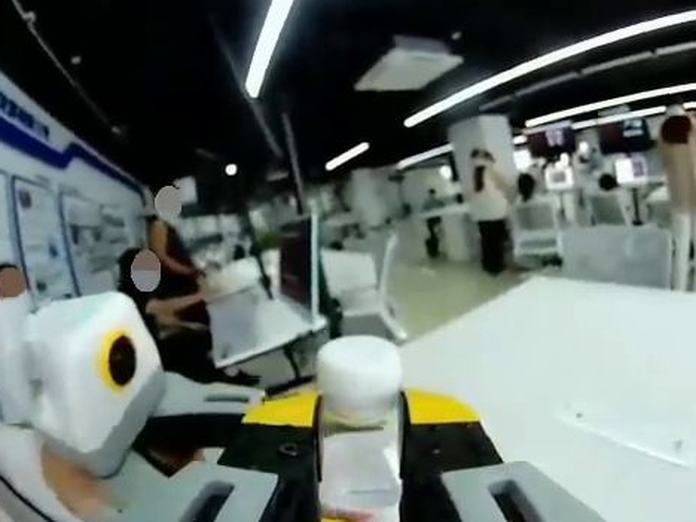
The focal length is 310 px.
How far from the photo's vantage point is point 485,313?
865 millimetres

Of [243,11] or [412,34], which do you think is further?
[412,34]

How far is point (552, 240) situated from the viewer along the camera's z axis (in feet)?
7.825

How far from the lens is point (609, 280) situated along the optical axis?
795mm

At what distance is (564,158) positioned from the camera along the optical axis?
2.751 metres

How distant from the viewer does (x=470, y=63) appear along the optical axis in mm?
3178

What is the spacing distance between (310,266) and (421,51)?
9.565ft

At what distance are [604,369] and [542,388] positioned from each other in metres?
0.142

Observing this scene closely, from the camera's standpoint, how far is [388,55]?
2.576 metres

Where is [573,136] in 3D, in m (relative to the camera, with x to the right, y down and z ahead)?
(2.458, -1.342, 2.591)

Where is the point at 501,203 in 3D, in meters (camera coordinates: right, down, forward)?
(1.624, -0.604, 3.009)

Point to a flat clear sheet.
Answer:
[634, 435]

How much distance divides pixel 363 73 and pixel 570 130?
238.0cm

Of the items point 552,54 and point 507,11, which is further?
point 552,54

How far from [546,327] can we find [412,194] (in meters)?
4.375

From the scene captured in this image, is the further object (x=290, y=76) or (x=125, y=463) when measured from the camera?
(x=290, y=76)

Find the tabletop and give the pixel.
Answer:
(693, 348)

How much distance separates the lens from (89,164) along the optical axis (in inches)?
103.94

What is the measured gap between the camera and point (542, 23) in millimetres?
2175
